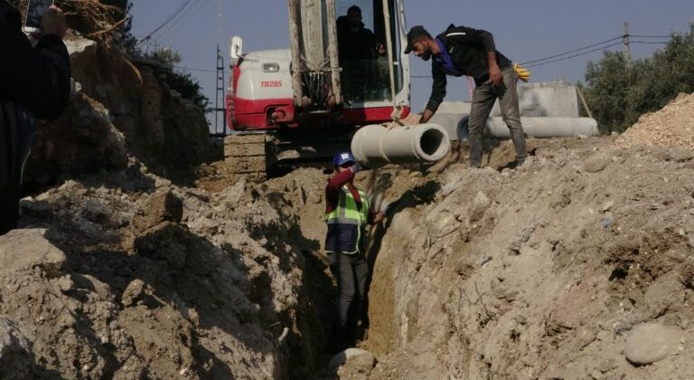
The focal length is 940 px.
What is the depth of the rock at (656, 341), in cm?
484.4
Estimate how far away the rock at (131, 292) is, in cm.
561.7
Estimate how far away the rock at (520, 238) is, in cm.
708.6
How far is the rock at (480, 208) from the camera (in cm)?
838.3
